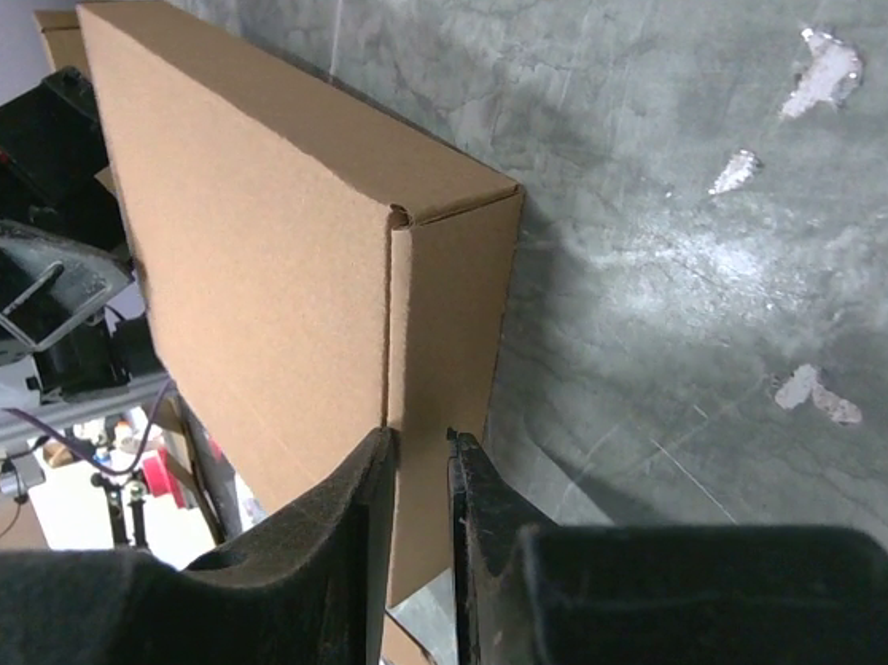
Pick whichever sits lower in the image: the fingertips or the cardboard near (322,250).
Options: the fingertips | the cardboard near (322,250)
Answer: the fingertips
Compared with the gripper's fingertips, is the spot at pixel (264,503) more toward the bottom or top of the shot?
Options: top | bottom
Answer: bottom
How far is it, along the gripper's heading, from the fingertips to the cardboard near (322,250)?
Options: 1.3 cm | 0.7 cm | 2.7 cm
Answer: 2.7 cm
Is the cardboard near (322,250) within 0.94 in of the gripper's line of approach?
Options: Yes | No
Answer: No
